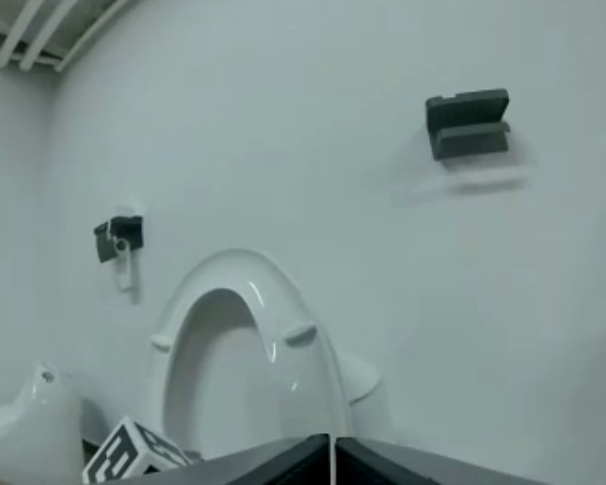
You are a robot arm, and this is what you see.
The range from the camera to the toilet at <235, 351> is 38.2cm.
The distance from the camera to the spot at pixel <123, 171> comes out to 104.9cm.
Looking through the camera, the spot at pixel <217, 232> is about 80.3cm away.
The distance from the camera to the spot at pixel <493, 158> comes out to 53.2cm.
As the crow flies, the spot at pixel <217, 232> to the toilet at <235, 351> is 48.3cm.
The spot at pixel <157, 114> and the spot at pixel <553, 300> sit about 134.9cm from each other.
